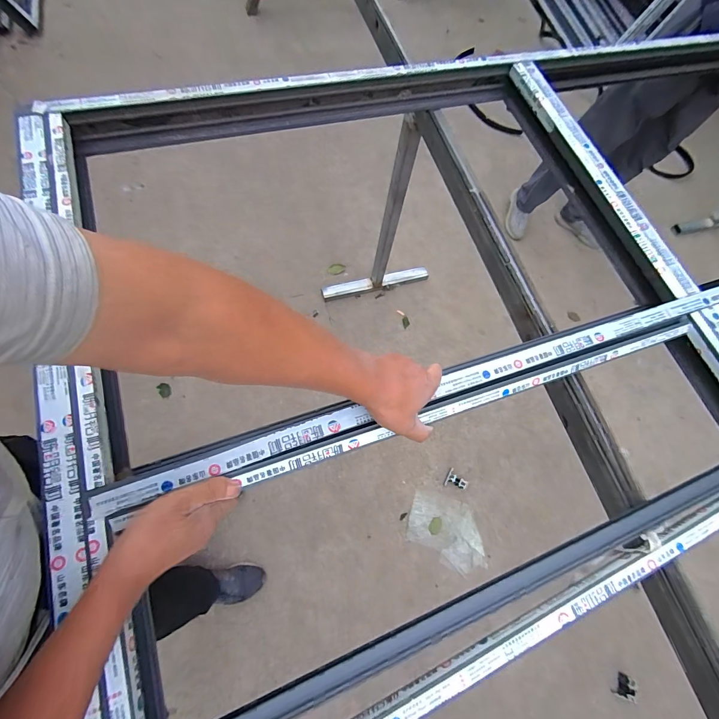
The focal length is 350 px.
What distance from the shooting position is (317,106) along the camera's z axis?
0.72m

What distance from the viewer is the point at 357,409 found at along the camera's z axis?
0.47m

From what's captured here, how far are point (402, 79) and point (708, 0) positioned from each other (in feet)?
3.30

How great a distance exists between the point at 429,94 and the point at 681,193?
217.6 centimetres

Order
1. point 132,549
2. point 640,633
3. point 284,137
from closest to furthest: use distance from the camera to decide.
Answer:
1. point 132,549
2. point 640,633
3. point 284,137

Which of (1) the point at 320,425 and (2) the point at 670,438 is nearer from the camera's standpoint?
(1) the point at 320,425

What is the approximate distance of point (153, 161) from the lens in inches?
69.17

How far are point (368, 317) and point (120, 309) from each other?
138.6 cm

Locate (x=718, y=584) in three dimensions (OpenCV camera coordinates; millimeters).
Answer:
(1288, 807, 1239)

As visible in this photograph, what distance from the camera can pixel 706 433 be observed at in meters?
1.35

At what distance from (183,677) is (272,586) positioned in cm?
33.1

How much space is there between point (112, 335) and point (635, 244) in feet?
2.66

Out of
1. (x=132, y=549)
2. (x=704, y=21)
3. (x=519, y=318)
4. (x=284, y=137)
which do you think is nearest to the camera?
(x=132, y=549)

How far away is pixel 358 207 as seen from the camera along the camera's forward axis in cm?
170.0

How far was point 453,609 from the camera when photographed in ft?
1.44

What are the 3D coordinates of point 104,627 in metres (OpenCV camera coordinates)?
(-0.221, 0.232, 0.299)

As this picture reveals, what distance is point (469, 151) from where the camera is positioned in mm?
2031

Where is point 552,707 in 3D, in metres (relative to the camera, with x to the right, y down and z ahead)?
(0.645, 1.164, 1.154)

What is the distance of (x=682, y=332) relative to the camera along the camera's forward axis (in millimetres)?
585

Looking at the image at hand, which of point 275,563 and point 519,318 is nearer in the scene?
point 519,318

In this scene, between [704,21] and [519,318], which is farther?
[704,21]

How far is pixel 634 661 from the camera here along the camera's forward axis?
117.3 centimetres

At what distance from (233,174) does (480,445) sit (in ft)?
5.63
